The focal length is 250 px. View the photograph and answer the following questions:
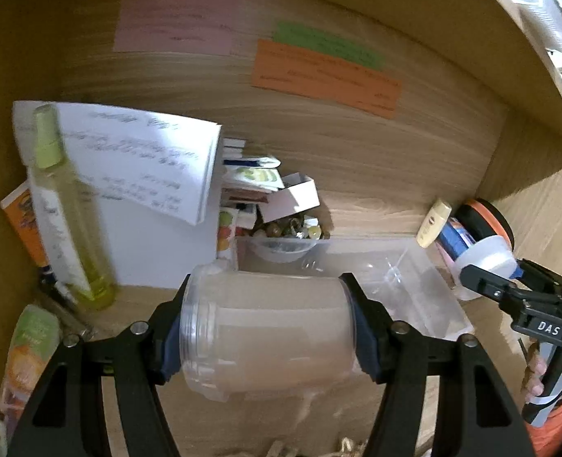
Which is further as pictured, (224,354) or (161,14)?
(161,14)

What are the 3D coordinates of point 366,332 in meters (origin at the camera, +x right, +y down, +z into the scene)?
(0.030, 0.036, 0.079)

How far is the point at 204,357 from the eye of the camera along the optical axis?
0.076 meters

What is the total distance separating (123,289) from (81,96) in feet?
0.833

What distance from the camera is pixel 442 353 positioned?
6.6 cm

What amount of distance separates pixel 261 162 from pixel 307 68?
0.135m

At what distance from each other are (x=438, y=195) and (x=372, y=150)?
0.689ft

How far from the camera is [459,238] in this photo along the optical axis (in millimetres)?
396

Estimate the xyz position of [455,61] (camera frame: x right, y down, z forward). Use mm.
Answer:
(267, -243, 244)

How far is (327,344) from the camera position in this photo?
85 mm

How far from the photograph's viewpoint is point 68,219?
15.2 centimetres

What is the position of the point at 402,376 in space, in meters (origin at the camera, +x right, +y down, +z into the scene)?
(0.034, 0.041, 0.055)

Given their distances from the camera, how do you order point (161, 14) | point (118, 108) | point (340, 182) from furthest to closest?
point (340, 182) → point (161, 14) → point (118, 108)

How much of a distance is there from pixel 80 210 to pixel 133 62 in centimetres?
18.5

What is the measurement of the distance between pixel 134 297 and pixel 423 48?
20.10 inches

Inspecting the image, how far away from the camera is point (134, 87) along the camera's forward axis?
231mm

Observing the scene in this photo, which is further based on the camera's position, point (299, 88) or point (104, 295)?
point (299, 88)

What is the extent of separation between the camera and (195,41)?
0.216 m

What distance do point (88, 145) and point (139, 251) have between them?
133 mm

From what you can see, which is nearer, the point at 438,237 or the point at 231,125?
the point at 231,125

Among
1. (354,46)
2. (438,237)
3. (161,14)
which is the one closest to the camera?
(161,14)

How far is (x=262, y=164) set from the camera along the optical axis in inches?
10.53

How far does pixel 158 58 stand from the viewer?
21.8cm
